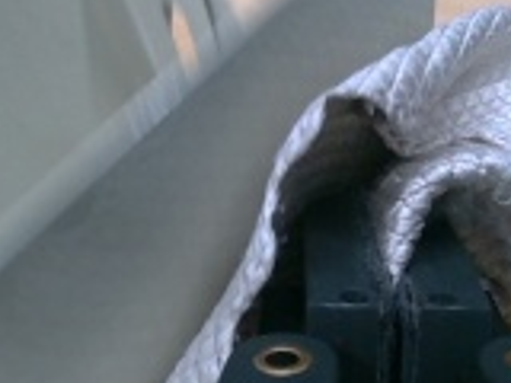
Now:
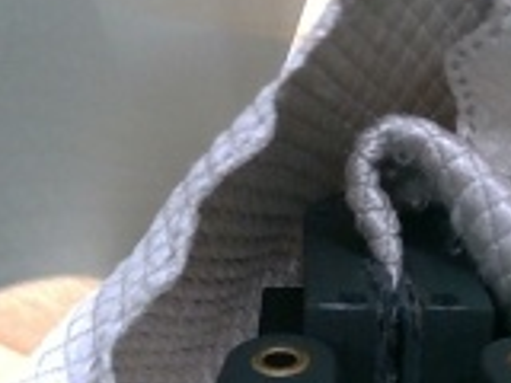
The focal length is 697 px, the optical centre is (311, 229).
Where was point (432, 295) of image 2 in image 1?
on the gripper
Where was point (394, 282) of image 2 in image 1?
on the gripper
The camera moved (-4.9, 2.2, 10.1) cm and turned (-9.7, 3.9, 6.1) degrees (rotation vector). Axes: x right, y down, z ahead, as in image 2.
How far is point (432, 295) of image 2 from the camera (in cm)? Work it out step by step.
In image 1: it moves with the camera, so can't triangulate
Estimated depth ≈ 7.8 cm
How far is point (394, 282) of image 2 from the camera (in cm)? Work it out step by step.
In image 1: it moves with the camera, so can't triangulate
Estimated depth ≈ 8.4 cm
